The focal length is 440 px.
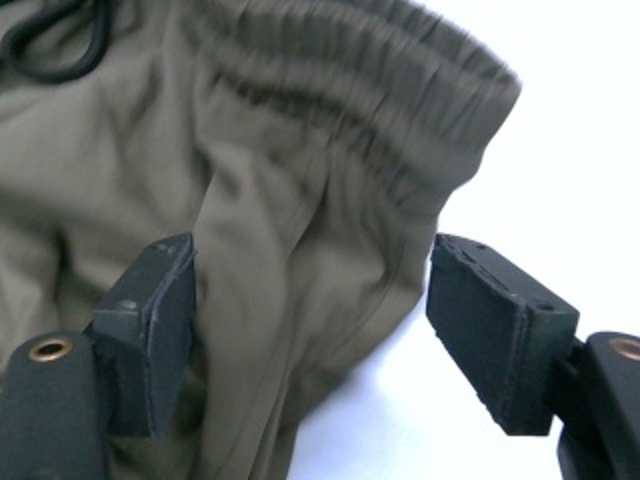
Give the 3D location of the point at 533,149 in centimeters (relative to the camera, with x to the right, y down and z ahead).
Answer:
(8.8, -3.8, 18.9)

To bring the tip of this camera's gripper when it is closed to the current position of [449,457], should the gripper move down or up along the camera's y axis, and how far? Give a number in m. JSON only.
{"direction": "down", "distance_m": 0.061}

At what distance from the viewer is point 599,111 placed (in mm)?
202

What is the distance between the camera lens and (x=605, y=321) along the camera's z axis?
161 mm

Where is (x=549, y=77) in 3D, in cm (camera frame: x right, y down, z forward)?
(10.3, -7.4, 20.8)

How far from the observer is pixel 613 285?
0.17 m

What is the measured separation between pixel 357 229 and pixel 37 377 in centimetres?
11.1

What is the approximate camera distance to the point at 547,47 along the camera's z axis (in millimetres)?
216

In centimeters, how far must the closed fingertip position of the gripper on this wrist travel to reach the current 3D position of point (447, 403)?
7.2

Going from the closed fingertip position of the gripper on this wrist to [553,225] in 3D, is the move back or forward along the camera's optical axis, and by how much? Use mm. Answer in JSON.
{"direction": "forward", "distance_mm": 62}

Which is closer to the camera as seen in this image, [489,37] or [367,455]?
[367,455]

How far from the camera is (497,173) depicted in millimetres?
182

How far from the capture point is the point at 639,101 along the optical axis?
0.680 ft

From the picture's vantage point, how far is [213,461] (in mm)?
109

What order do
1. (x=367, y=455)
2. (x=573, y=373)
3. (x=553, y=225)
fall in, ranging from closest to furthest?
(x=573, y=373) → (x=367, y=455) → (x=553, y=225)

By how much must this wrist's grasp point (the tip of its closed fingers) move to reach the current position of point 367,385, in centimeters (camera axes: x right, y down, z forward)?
(1.7, 3.9, 2.4)

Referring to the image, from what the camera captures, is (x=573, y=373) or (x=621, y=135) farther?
(x=621, y=135)

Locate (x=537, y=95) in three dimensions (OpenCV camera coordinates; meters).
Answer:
(0.096, -0.064, 0.202)

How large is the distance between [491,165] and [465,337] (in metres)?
0.12

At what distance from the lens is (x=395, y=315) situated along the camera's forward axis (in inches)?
5.51

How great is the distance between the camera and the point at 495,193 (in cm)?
17.8

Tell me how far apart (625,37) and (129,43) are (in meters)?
0.23

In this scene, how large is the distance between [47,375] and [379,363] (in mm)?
104

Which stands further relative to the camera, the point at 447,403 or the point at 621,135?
the point at 621,135

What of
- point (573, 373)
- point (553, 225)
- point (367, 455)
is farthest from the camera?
point (553, 225)

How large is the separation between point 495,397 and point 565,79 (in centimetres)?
18.4
